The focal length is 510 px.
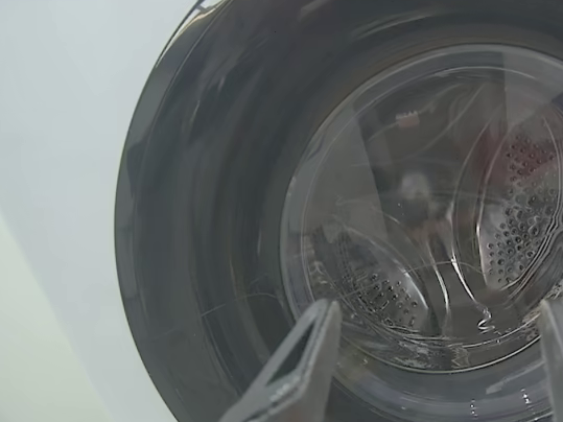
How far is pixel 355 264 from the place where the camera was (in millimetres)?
396

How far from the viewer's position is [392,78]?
0.335 meters

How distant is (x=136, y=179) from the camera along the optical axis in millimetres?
338

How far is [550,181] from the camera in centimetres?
37.1

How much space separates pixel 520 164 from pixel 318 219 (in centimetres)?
16.1

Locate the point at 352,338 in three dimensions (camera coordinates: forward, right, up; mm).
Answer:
(399, 54, -101)

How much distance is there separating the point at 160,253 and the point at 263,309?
7.7 cm

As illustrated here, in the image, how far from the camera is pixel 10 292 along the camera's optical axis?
44.37 inches

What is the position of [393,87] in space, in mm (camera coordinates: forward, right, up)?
(340, 73, 81)

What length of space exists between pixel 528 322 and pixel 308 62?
10.80 inches

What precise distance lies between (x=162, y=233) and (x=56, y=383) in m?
0.948

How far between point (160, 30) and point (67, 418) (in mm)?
1050

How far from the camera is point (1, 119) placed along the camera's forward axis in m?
0.364

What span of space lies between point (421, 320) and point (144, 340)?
206 mm

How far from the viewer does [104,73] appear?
351 millimetres

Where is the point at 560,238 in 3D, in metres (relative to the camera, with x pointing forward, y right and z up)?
(0.381, 0.227, -0.018)

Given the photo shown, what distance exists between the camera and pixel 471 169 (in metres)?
0.377

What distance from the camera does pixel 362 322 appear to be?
15.85 inches
